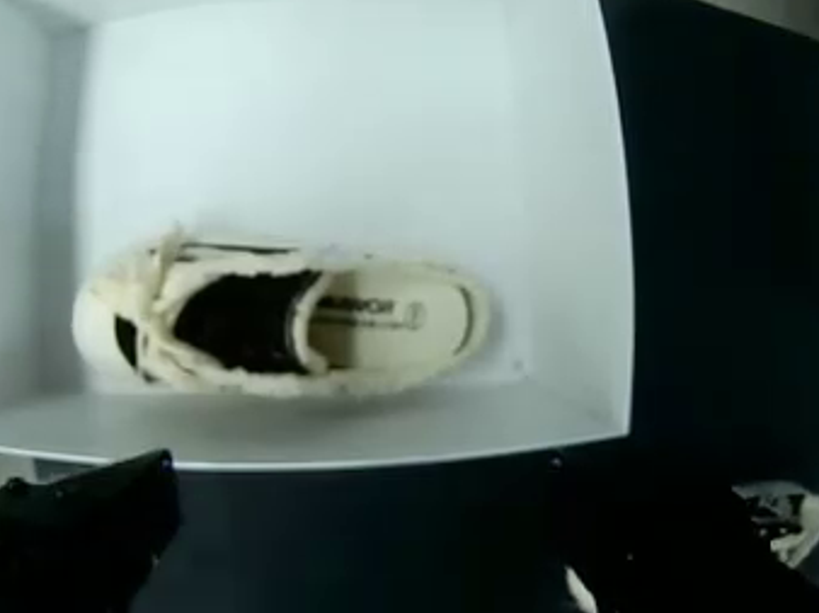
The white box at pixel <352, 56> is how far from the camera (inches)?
That's 13.4 in.
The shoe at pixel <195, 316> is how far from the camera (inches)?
That's 11.1 in.
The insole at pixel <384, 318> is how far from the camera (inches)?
That's 12.3 in.
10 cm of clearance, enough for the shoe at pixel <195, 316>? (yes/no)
Yes.
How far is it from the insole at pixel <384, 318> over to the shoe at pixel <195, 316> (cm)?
Around 11.3 cm.
